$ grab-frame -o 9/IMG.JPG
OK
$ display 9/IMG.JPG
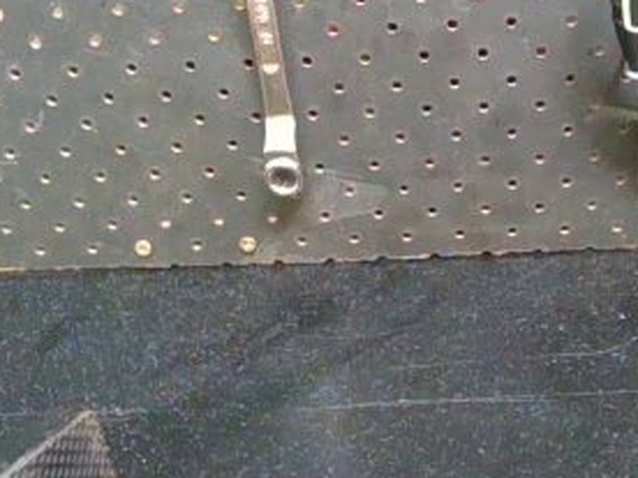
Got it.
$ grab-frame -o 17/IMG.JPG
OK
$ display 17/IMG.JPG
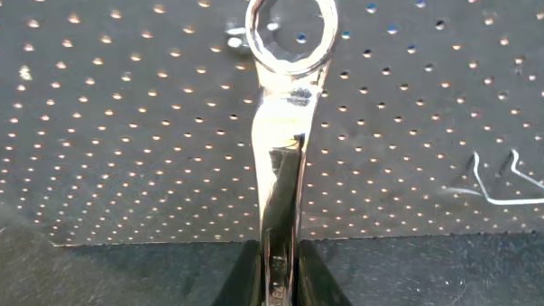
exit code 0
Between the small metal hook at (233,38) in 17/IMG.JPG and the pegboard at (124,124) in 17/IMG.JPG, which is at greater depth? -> the pegboard
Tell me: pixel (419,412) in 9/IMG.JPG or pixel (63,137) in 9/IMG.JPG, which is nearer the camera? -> pixel (419,412) in 9/IMG.JPG
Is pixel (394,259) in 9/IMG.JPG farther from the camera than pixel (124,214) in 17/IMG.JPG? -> yes
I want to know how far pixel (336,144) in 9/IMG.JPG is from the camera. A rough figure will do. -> 0.35 m
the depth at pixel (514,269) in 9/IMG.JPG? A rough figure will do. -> 0.36 m
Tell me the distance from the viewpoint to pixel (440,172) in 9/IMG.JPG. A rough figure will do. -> 0.35 m
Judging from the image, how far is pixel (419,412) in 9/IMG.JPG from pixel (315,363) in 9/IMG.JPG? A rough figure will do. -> 0.05 m
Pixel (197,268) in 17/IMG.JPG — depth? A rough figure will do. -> 0.31 m
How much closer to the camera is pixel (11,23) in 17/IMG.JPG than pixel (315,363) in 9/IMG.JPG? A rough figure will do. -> 0.16 m
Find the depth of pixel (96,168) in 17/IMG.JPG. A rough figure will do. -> 0.26 m
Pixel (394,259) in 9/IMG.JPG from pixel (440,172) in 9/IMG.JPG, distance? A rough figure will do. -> 0.05 m
